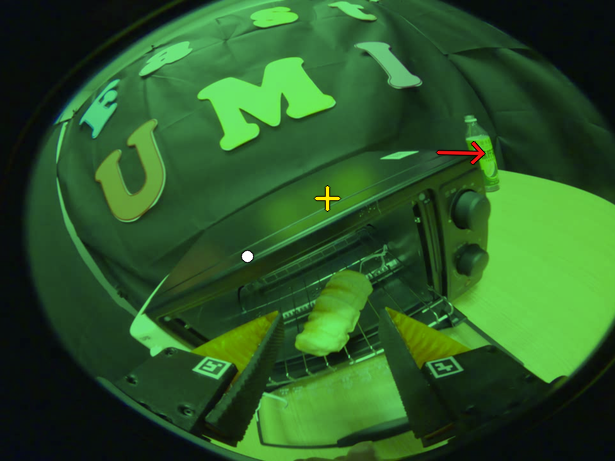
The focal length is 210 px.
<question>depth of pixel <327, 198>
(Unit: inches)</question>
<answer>6.3 inches</answer>
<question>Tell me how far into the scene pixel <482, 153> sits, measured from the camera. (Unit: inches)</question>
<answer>11.6 inches</answer>
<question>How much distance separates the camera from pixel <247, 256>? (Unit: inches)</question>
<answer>4.9 inches</answer>
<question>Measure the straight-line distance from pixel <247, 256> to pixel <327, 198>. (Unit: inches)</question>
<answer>3.1 inches</answer>
